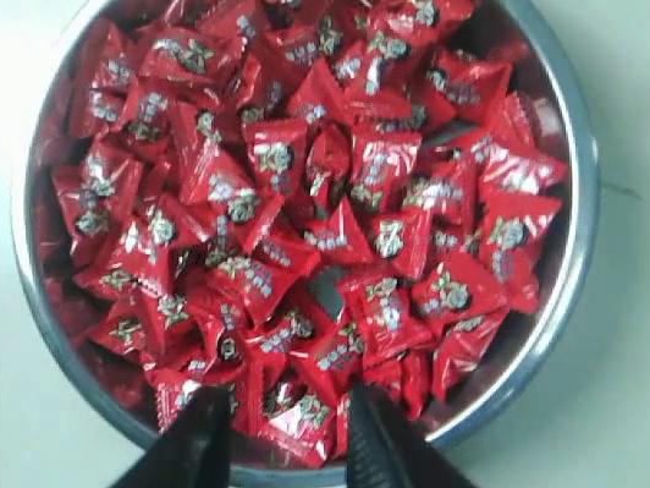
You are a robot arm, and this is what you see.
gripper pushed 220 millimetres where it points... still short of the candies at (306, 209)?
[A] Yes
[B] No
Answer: B
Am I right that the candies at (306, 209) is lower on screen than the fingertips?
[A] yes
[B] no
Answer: B
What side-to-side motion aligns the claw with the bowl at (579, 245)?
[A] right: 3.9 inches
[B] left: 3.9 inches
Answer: A
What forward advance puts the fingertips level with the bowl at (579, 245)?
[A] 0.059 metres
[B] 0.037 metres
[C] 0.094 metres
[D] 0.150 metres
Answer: C
